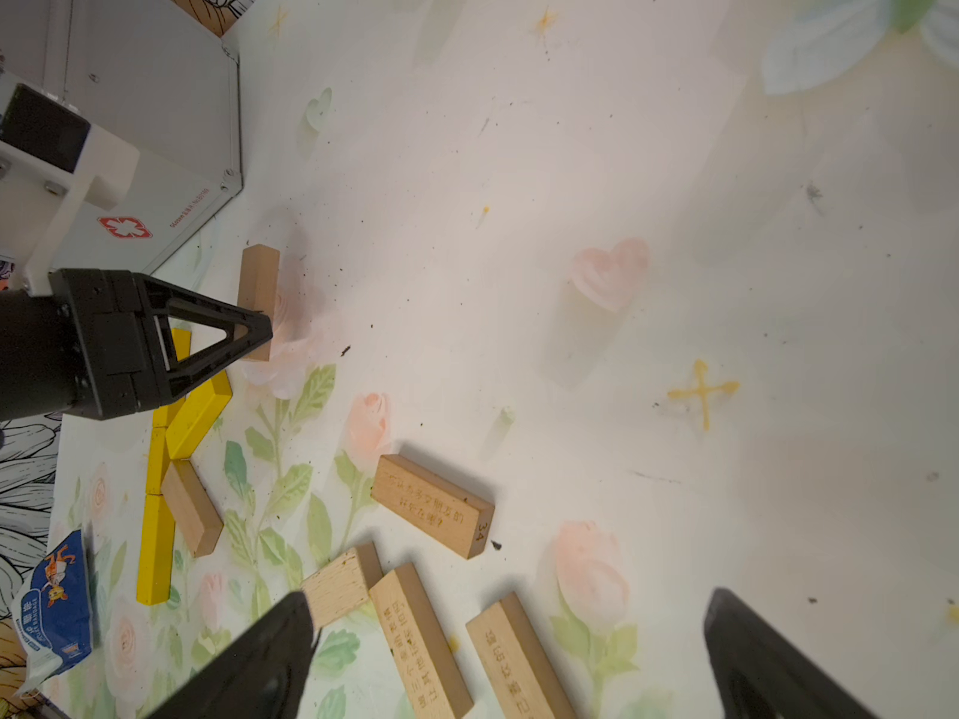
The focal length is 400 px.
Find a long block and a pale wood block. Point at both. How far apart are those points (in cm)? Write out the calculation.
Long block: pixel (519, 670), depth ≈ 18.5 cm
Pale wood block: pixel (423, 498), depth ≈ 22.1 cm
Gap across the image ≈ 8.1 cm
Depth gap = 22.1 - 18.5 = 3.6 cm
Total distance = sqrt(gap across the image^2 + depth gap^2) = sqrt(8.1^2 + 3.6^2) = 8.9 cm
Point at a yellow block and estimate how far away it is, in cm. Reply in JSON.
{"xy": [155, 560], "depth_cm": 37.9}
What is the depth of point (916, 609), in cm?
13.2
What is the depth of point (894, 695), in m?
0.133
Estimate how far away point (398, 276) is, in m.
0.271
